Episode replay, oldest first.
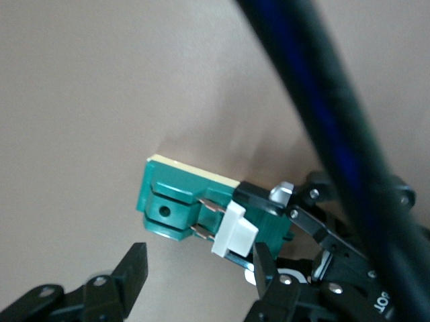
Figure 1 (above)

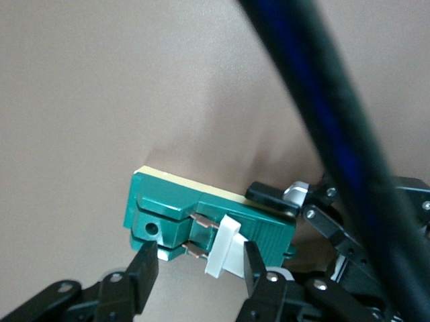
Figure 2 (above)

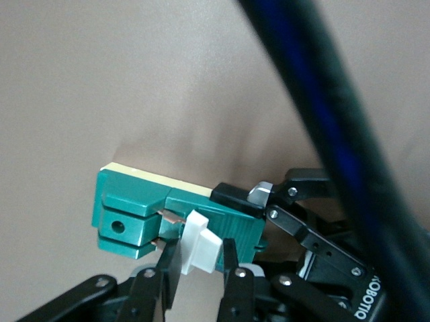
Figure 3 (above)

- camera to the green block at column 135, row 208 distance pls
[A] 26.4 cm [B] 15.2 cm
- B
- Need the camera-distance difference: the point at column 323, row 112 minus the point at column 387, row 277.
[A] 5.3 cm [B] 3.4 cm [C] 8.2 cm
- B
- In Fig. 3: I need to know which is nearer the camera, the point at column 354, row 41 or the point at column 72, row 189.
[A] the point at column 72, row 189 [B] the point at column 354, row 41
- B
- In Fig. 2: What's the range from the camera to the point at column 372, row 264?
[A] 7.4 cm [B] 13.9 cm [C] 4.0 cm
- B
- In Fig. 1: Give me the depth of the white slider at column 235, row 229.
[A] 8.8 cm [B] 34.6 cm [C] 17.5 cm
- C
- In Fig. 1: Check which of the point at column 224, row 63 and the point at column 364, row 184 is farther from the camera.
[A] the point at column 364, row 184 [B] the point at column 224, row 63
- B
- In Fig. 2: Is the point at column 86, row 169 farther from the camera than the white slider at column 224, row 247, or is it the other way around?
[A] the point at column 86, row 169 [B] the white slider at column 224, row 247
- A
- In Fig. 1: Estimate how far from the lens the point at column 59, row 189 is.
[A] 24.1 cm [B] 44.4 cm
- A
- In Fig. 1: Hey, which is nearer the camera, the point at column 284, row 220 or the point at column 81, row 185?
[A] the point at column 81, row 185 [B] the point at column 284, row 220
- B
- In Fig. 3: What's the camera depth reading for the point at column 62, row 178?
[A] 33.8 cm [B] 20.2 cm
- B
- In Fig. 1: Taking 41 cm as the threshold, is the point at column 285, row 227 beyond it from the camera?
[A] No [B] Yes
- A
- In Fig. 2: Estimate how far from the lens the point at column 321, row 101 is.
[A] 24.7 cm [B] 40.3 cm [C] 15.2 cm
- C
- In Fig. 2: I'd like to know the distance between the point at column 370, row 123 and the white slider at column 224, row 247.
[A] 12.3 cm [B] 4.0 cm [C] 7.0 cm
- A
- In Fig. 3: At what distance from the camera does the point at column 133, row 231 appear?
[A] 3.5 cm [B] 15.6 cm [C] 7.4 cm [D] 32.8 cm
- B
